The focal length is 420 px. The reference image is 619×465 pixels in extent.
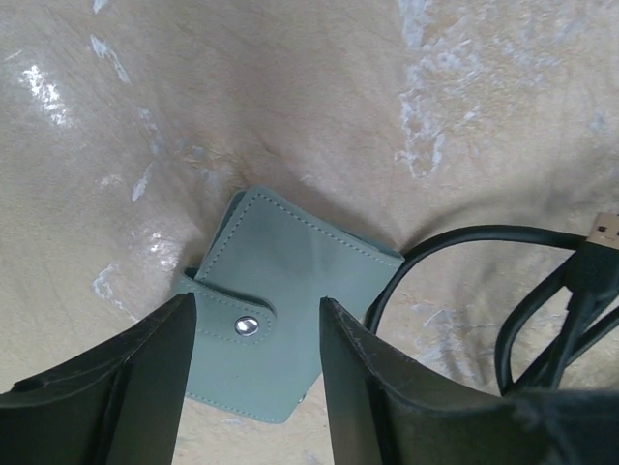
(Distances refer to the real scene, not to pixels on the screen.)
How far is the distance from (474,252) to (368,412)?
0.137 meters

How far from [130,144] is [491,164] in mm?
142

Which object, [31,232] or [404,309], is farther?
[404,309]

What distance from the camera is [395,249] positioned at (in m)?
0.187

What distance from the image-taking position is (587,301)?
0.160 meters

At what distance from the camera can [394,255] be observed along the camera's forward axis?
0.583ft

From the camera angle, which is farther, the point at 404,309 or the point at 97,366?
the point at 404,309

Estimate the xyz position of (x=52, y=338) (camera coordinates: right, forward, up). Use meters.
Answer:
(-0.117, 0.179, -0.048)

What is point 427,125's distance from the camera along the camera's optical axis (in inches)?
6.43

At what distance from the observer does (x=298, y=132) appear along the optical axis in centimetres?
15.5

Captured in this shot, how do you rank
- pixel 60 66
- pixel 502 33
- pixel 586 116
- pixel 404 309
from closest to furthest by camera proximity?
pixel 60 66 → pixel 502 33 → pixel 586 116 → pixel 404 309

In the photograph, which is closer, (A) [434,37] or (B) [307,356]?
(A) [434,37]

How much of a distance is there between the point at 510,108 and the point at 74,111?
161 millimetres

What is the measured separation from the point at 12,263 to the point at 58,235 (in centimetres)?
2.4

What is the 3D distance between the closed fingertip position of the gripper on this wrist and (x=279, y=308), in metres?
0.025

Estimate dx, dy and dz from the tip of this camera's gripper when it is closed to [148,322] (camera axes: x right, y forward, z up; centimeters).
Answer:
(-2.4, -3.9, 0.2)

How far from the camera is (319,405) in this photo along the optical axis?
0.752ft

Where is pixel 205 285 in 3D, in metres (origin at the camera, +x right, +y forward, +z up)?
(-0.041, 0.160, -0.021)

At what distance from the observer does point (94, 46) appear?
0.130m

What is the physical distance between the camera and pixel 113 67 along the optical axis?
0.441 feet

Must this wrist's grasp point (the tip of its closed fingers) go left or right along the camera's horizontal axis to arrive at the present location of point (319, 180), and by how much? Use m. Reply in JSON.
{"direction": "right", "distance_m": 0.023}

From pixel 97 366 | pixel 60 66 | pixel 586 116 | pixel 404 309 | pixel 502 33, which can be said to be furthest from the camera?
pixel 404 309

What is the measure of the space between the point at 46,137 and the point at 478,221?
0.176m

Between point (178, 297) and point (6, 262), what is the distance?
8.4 centimetres

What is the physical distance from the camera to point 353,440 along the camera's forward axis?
89 millimetres

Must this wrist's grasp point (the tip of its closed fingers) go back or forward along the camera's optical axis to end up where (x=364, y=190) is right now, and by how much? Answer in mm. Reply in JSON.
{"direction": "forward", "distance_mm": 24}

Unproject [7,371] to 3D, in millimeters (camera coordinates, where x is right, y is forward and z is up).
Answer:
(-143, 183, -65)
